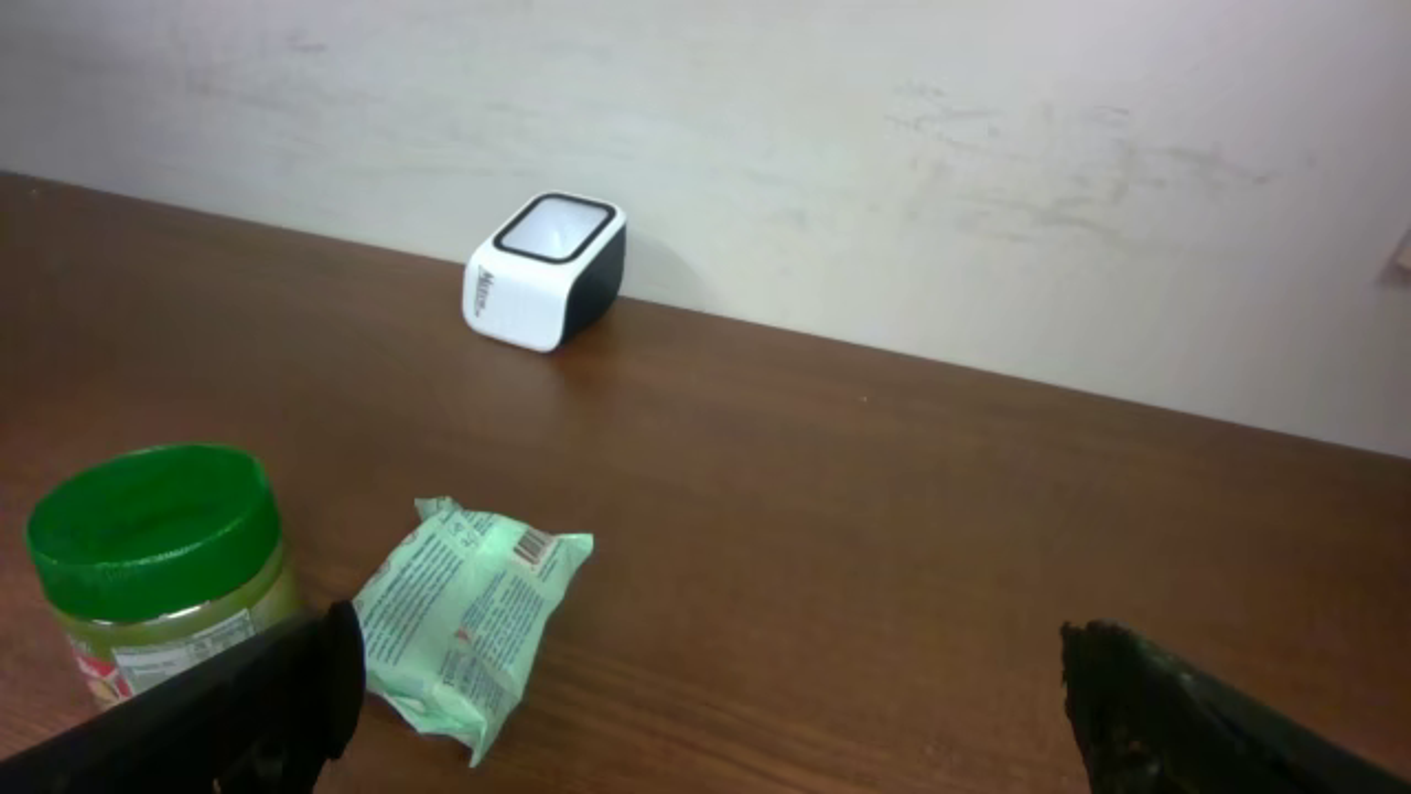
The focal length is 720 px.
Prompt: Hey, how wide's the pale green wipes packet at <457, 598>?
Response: 6.5 centimeters

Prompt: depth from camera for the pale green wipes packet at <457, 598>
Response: 27.1 centimeters

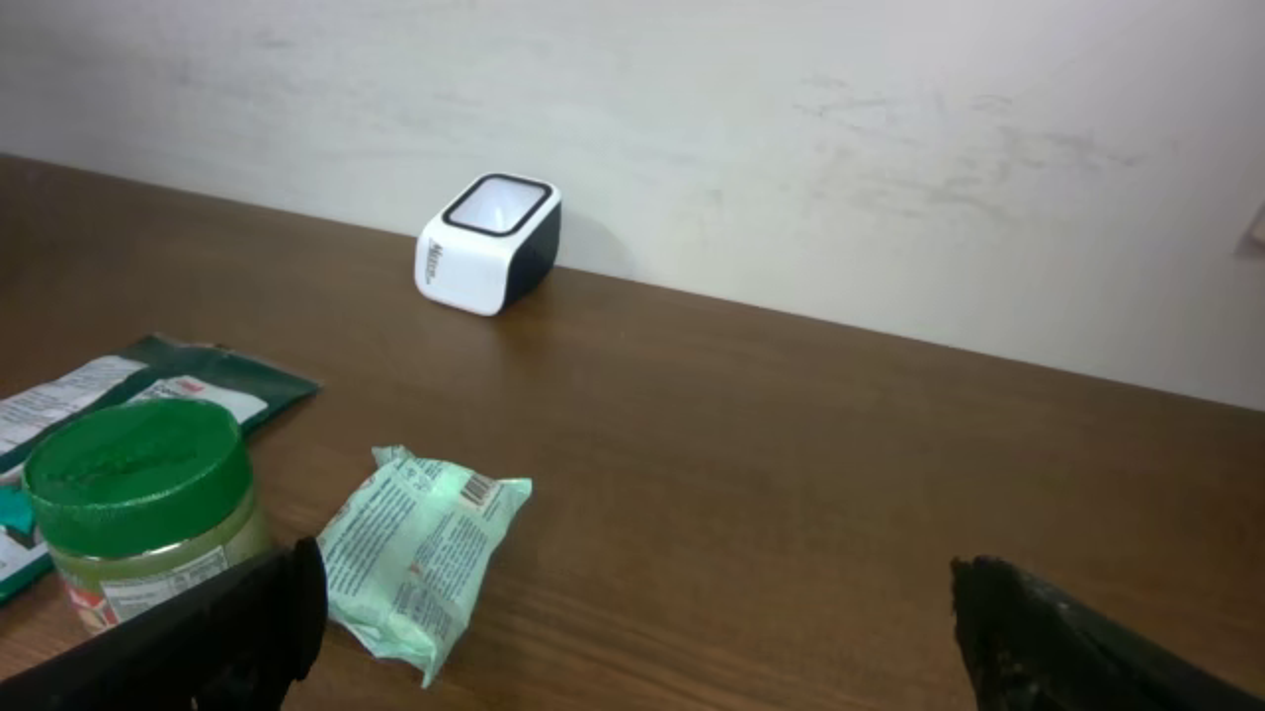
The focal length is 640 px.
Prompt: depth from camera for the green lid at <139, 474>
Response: 20.6 centimeters

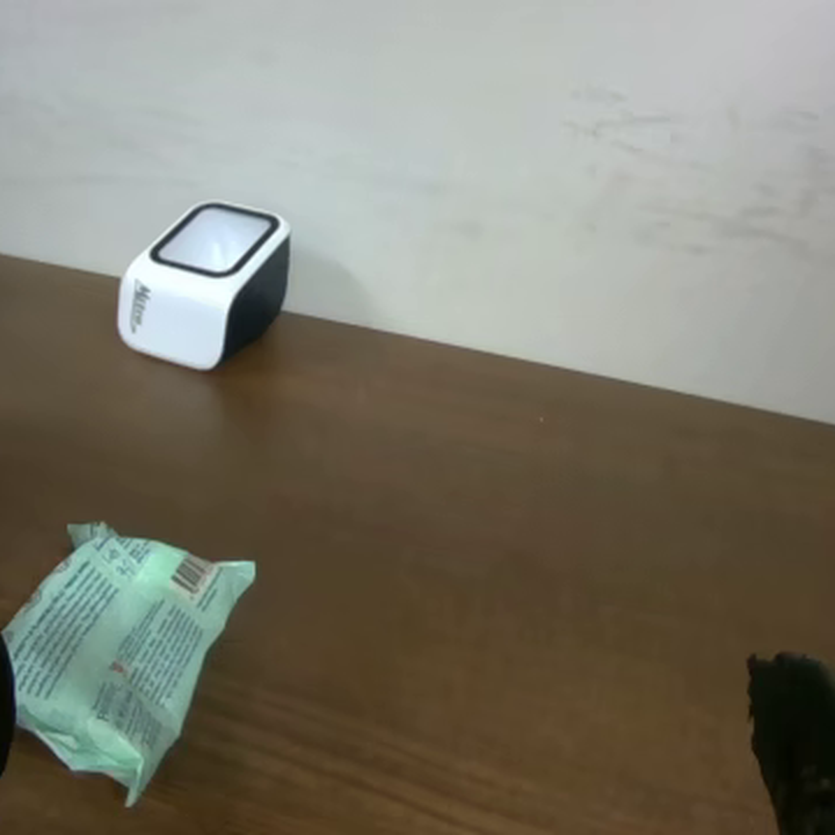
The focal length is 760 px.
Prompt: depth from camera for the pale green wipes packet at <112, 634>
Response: 27.1 centimeters

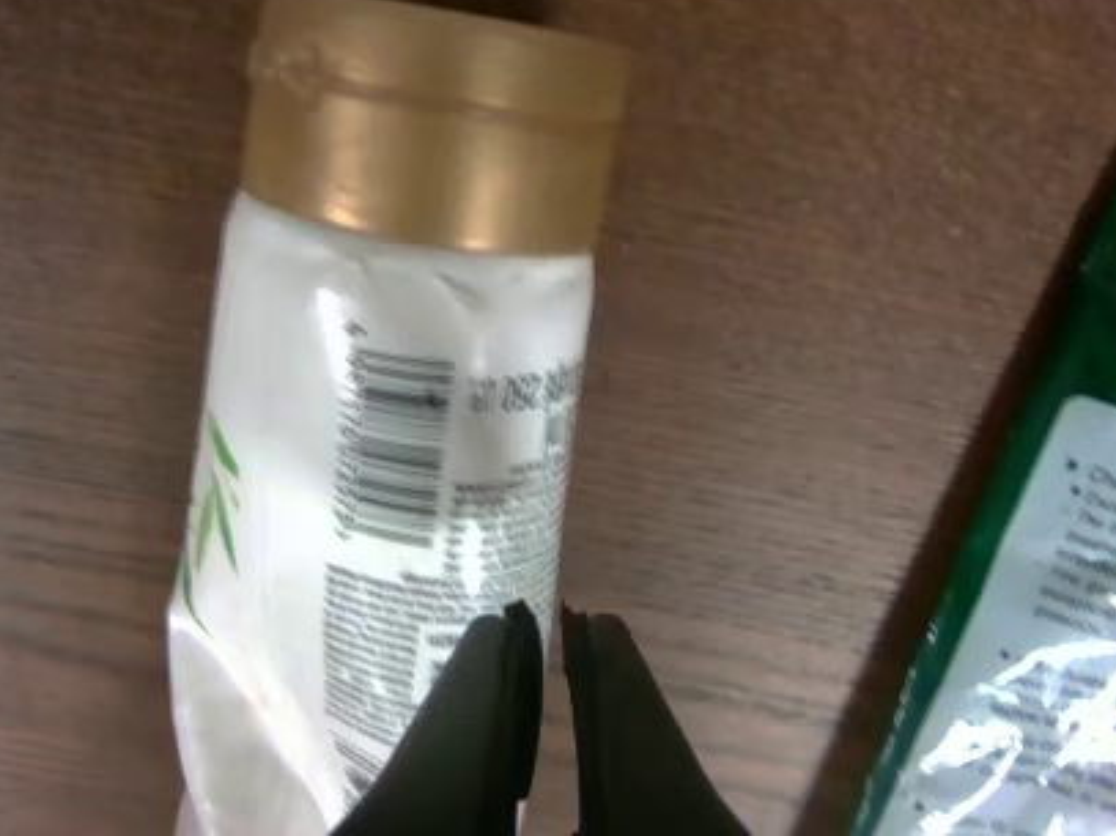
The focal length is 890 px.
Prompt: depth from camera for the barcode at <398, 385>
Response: 11.3 centimeters

